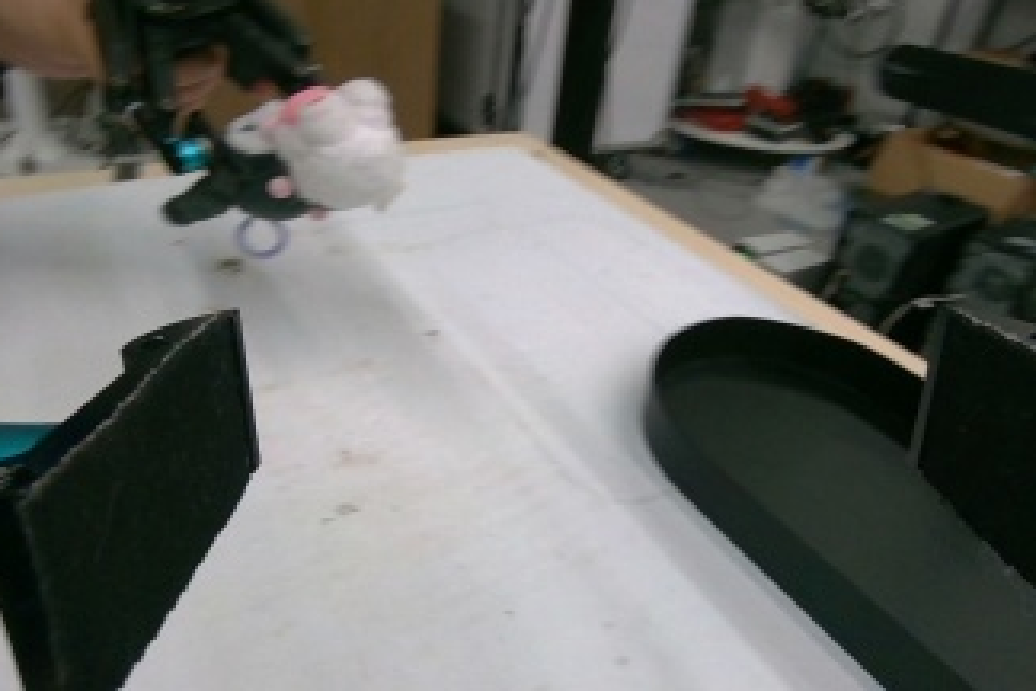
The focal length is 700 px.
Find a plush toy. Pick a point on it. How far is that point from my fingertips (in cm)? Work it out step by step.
Where the fingertips would meet: at (564, 346), depth ≈ 11.2 cm
Plush toy: at (327, 129), depth ≈ 28.9 cm
Ahead = object depth - fingertip depth = 28.9 - 11.2 = 17.7 cm
Right of the fingertips ≈ -8.4 cm
Down from the fingertips ≈ -8.0 cm
Distance = √(ahead² + right² + down²) = √(17.7² + (-8.4)² + (-8.0)²) = 21.2 cm
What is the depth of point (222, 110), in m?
1.874
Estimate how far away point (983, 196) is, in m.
2.186
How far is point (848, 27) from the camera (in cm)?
319.1
